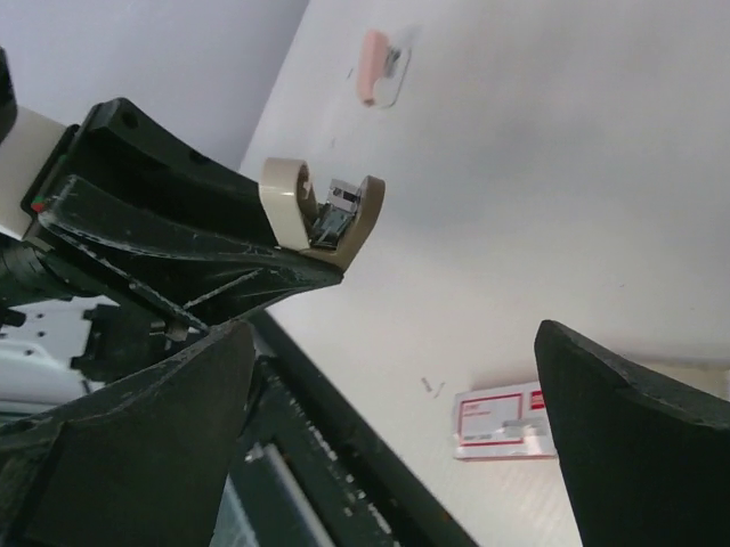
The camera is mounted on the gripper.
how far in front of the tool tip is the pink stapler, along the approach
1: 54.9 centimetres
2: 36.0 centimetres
2
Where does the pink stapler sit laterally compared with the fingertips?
1.1 centimetres to the left.
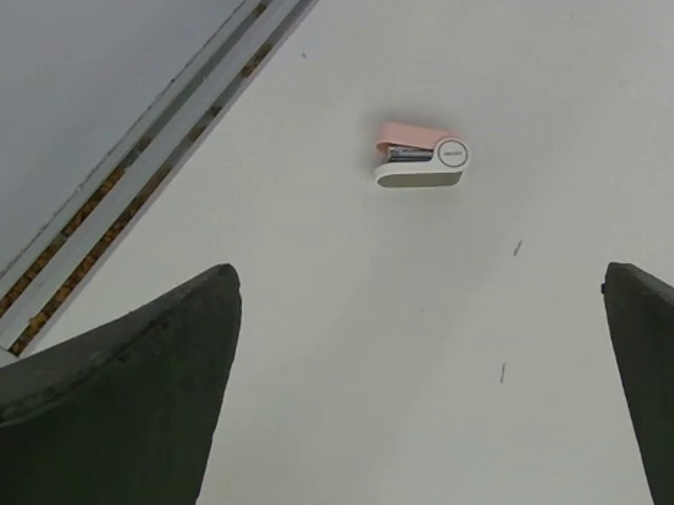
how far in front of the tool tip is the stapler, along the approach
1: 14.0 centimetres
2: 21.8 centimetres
2
